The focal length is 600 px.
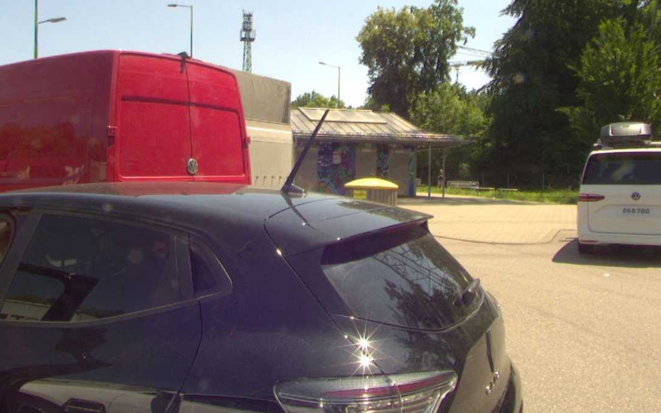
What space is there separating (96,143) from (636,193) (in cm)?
884

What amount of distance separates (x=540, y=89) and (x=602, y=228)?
42260 mm

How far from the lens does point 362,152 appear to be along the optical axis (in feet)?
98.2

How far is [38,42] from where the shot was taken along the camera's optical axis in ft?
85.4

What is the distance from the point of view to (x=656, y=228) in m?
10.2

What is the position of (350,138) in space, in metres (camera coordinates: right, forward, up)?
(0.88, 27.68, 3.02)

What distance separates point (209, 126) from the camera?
5653 mm

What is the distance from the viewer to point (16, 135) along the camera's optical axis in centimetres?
541

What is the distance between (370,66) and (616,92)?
38.6 m

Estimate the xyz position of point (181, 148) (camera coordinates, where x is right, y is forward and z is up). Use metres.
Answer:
(-1.35, 5.35, 0.51)

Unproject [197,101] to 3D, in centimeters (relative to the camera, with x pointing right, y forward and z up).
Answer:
(-125, 552, 94)

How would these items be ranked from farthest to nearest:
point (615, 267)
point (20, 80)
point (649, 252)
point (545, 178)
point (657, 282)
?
point (545, 178), point (649, 252), point (615, 267), point (657, 282), point (20, 80)

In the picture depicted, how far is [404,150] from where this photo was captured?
100 feet

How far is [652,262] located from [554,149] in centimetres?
4154

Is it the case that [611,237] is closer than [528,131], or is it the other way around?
[611,237]

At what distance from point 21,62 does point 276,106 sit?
166 inches

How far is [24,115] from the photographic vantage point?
5391mm

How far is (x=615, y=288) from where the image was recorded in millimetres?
8139

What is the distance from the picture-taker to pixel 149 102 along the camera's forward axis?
5.07m

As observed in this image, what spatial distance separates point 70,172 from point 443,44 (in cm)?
6196

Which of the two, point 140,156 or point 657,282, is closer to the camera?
point 140,156

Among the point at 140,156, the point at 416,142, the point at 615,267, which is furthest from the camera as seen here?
the point at 416,142

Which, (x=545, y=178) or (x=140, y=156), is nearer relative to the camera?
(x=140, y=156)
